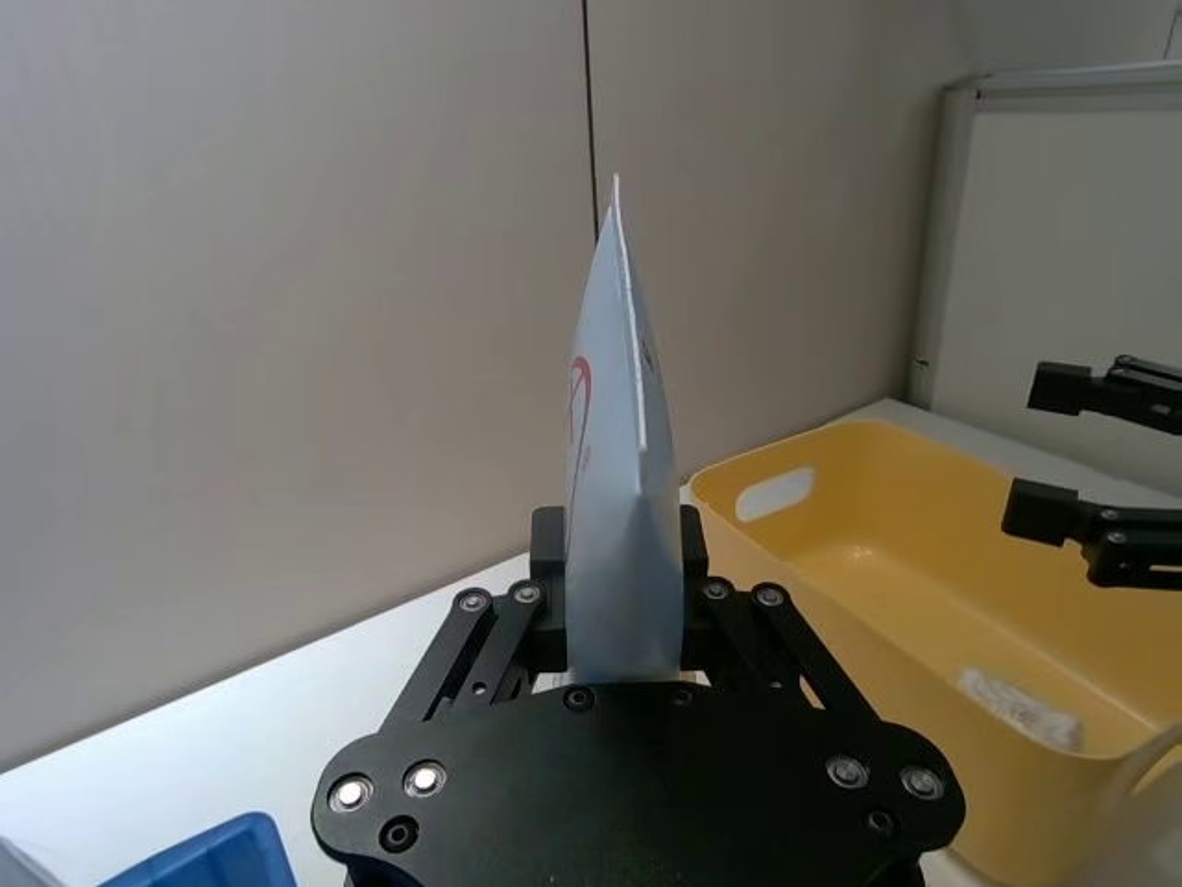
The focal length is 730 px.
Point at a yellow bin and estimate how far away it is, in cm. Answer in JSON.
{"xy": [880, 531], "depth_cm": 63.7}
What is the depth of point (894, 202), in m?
0.831
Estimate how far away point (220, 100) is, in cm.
39.8
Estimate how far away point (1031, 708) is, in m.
0.456
